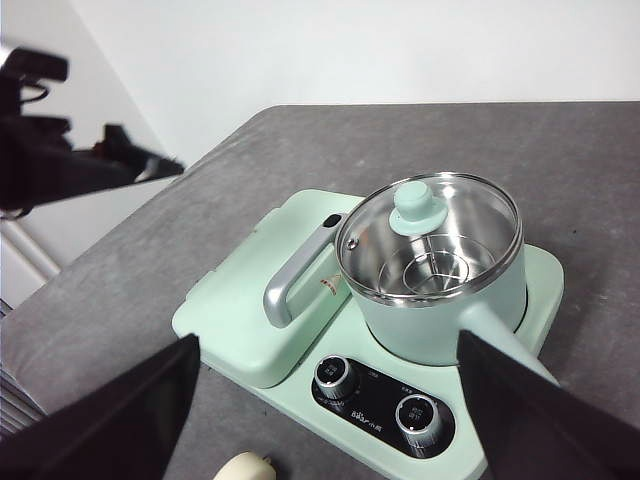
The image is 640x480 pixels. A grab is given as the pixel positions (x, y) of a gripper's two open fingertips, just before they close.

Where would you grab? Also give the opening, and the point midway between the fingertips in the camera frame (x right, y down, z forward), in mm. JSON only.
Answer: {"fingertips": [[318, 403], [358, 361]], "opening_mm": 51, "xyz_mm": [10, 128, 402]}

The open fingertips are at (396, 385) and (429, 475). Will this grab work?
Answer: No

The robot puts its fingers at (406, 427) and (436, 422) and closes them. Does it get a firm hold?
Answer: No

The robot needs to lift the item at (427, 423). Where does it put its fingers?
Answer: [[378, 434], [463, 406]]

